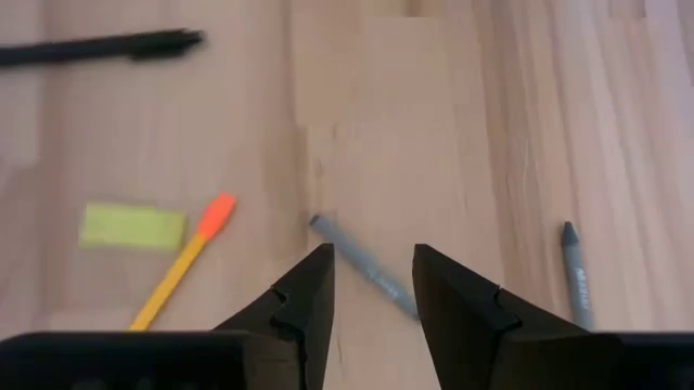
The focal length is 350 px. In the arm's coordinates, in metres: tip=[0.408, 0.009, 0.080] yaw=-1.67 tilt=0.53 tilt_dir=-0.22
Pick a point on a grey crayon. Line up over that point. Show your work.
Grey crayon: pixel (360, 265)
Where the gripper would land: (353, 257)
Offset right in the picture ≈ 0.003 m
Offset up in the picture ≈ -0.005 m
Picture right, in the arm's axes = (cos(yaw), sin(yaw)) = (cos(-1.67), sin(-1.67)) = (-0.099, -0.995)
Picture up, in the arm's axes = (-sin(yaw), cos(yaw)) = (0.995, -0.099)
Move = offset right × picture right + offset up × picture up = 0.003 × (-0.099, -0.995) + (-0.005) × (0.995, -0.099) = (-0.005, -0.002) m
Goal = tip + move = (0.408, 0.009) + (-0.005, -0.002) = (0.403, 0.007) m
Length of the move = √((-0.005)² + (-0.002)²) = 0.005 m
Lined up already (within 0.02 m)? 0.005 < 0.02, so yes
